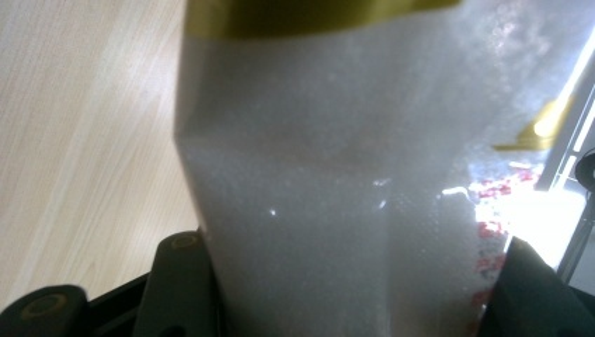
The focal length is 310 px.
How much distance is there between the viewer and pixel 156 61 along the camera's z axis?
0.231m

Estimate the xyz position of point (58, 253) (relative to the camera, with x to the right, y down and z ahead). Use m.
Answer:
(-0.160, 0.057, 0.202)

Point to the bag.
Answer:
(337, 183)

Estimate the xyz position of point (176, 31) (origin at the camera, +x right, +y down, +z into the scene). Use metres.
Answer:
(-0.096, -0.109, 0.242)

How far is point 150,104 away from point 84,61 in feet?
0.233

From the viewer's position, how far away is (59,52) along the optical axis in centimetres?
15.7

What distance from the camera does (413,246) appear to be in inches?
2.37

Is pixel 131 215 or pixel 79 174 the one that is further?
pixel 131 215

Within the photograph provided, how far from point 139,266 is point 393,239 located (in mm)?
322

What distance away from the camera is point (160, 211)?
0.318 metres

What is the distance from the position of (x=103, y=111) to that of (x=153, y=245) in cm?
17.9

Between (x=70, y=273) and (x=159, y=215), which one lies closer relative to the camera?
(x=70, y=273)

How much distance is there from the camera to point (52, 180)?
0.179m

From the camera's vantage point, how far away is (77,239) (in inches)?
8.50

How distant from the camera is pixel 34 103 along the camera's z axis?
0.154 meters

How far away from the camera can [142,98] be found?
231 millimetres

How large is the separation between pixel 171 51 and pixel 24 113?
12.1 centimetres

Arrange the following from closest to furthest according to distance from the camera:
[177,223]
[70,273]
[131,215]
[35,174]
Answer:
[35,174], [70,273], [131,215], [177,223]
